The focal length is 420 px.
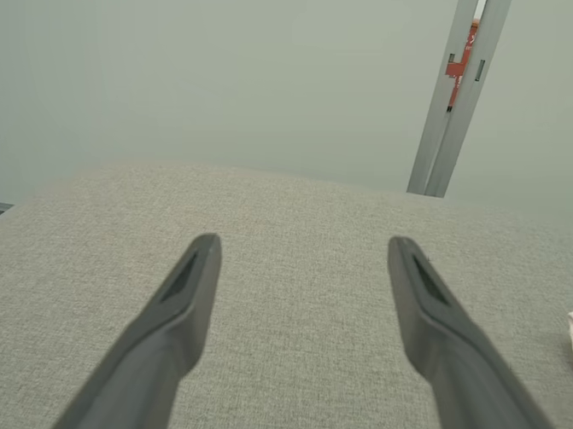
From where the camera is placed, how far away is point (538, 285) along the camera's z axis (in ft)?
1.119

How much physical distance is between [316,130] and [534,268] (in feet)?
1.635

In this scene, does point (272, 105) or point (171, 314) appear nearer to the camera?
point (171, 314)

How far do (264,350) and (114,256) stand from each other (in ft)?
0.494

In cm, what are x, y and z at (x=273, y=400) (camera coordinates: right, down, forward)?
(-0.7, 10.4, 22.8)

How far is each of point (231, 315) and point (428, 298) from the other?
21.1cm

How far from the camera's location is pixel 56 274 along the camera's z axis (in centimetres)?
30.6

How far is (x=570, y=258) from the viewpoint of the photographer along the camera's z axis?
39.2 centimetres

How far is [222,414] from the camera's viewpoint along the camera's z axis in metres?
0.219

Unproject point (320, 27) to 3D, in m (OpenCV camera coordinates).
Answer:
(0.058, -0.315, 0.707)

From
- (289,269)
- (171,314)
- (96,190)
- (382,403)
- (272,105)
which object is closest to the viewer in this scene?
(171,314)

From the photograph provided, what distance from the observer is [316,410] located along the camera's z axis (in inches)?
8.88

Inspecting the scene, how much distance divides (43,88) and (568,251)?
35.25 inches

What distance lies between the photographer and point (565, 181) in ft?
2.564

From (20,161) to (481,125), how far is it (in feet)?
3.053

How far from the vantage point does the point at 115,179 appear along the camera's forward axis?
46.3 centimetres

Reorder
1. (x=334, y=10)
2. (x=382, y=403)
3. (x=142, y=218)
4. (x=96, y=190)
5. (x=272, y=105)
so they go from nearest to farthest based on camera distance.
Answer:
(x=382, y=403)
(x=142, y=218)
(x=96, y=190)
(x=334, y=10)
(x=272, y=105)

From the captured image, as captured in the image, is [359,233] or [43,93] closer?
[359,233]

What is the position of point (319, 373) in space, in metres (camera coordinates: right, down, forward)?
(0.020, 0.095, 0.246)

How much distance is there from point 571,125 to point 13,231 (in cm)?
85.5

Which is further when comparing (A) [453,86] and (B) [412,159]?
(B) [412,159]

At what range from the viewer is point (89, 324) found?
0.264 metres

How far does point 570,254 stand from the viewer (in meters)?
0.399
